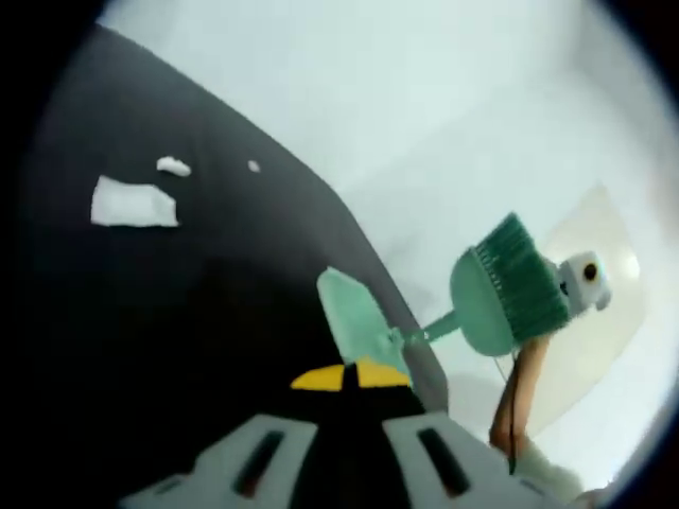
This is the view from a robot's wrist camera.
How far is the spot at (490, 301) located from the green broom @ (504, 299) (inches)?
0.5

Based on this photo, what's the distance between the spot at (507, 266) and the black tabletop @ (191, 317) (inches)?
9.2

Need the farther of the white wall @ (424, 97) and the green broom @ (504, 299) from the camera.
white wall

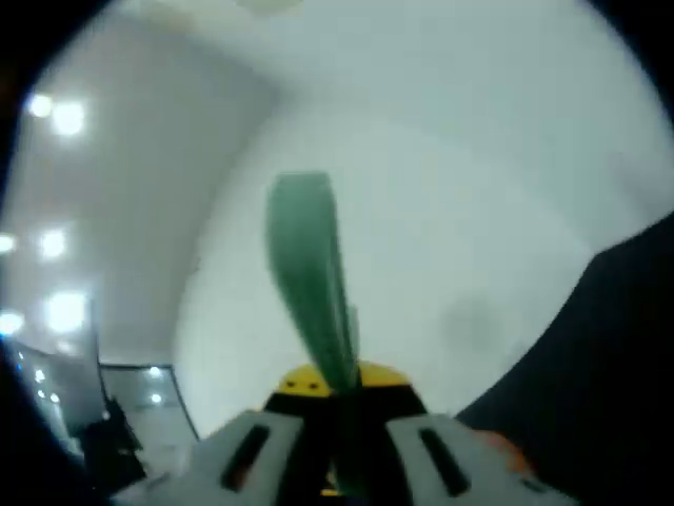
How far is the spot at (176, 363) located from the spot at (391, 384) (inches)?
107.0

Based on this photo, what's the distance between the spot at (492, 376) and the spot at (179, 116) (inches)?
72.3

Need the farther of the spot at (391, 384) and the spot at (474, 346) from the camera.
spot at (474, 346)

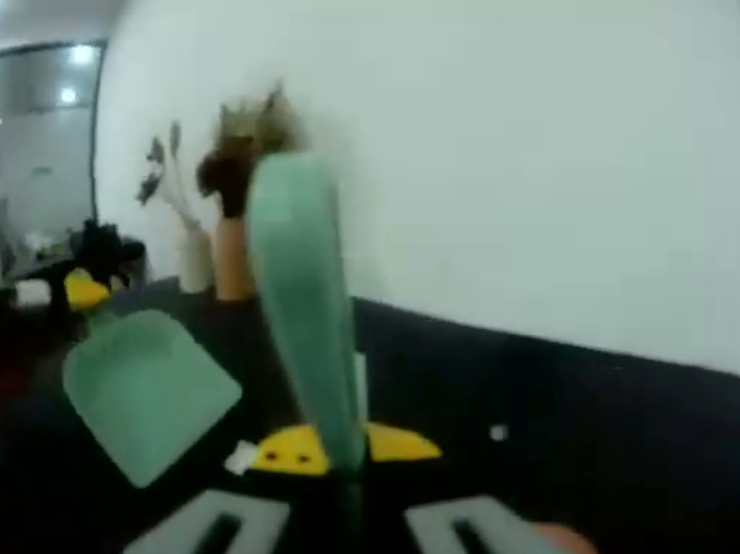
How far is the green dustpan @ (147, 391) located from the spot at (533, 363) (inches)?
16.0

Based on this photo, what's the distance between the spot at (488, 141) and the spot at (178, 134) (inches)?
20.0

Need the farther of the spot at (183, 257) and the spot at (156, 446) from the camera.
spot at (183, 257)

